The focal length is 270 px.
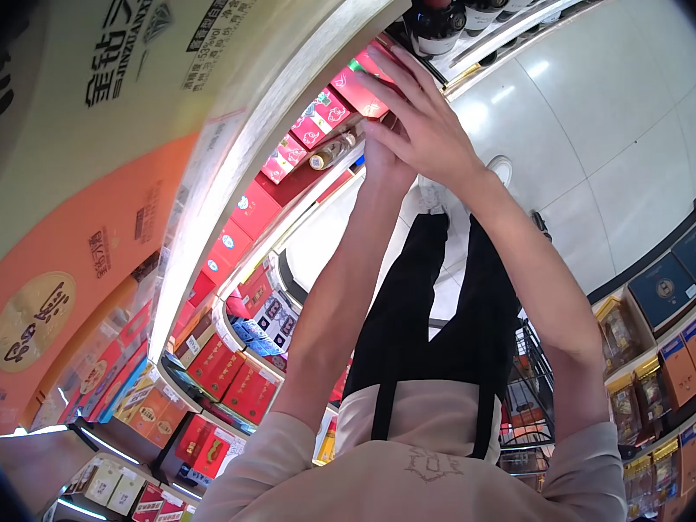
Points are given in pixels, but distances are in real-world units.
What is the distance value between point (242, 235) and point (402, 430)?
1.416ft

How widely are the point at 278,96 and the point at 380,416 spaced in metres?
0.476

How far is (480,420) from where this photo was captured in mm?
367

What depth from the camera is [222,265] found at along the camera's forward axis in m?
0.498

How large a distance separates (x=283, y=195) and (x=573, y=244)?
1.196 m

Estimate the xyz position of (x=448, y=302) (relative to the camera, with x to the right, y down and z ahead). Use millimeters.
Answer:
(477, 199, 1200)

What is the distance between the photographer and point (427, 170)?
0.278 meters

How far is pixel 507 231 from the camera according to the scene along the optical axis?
24.6 centimetres

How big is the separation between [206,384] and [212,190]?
106.7 cm

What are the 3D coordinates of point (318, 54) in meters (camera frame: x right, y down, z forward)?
(-0.017, -0.115, 0.116)

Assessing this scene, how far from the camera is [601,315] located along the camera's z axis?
2.858 feet

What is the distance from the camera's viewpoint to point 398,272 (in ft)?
2.255

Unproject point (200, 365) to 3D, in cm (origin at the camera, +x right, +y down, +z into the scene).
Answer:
(-62.7, 44.1, 94.9)

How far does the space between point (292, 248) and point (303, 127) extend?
113.7 cm

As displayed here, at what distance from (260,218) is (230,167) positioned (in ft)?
0.751

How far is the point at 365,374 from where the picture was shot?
20.11 inches

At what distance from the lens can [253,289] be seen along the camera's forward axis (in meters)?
1.199

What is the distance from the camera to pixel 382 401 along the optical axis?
0.436 meters
